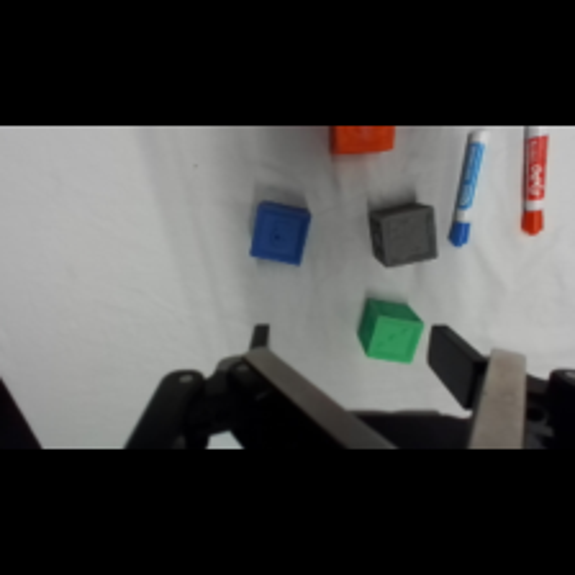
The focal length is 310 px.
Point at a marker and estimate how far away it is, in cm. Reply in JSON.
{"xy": [478, 139], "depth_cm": 32.9}
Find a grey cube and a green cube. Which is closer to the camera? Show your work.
Grey cube: at (406, 234), depth ≈ 32.3 cm
Green cube: at (391, 332), depth ≈ 36.1 cm
Comparison: 32.3 < 36.1
Closer: grey cube
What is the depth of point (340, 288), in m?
0.394
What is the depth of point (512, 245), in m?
0.375
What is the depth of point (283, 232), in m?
0.322
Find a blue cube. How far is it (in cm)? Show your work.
Position in the image: (281, 234)
Edges: (274, 261), (285, 205)
Size in pixels = √((285 - 274)² + (261 - 205)²) = 57 px
Actual size ≈ 5.8 cm
Distance from the camera = focal length × actual size / size in pixels = 310 × 5.8 / 57 = 31.5 cm
